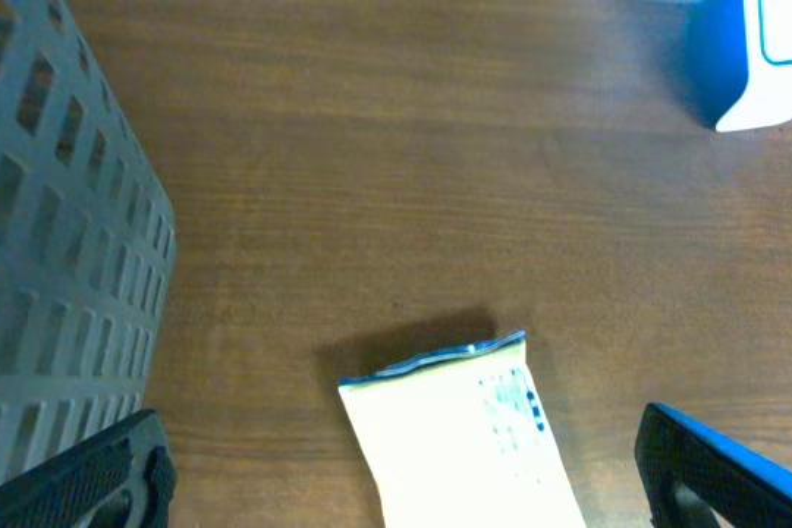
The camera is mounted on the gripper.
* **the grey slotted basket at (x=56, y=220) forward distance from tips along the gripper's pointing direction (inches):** 4
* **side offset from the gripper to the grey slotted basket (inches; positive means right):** -5
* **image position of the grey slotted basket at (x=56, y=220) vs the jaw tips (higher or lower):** higher
